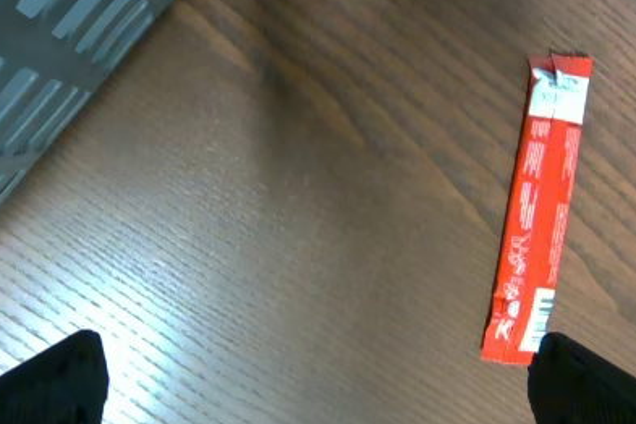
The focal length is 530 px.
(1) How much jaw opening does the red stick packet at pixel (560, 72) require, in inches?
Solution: 1.1 in
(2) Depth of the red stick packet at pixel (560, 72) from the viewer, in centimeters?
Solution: 26.3 cm
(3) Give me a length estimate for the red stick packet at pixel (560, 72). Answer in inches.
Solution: 6.1 in
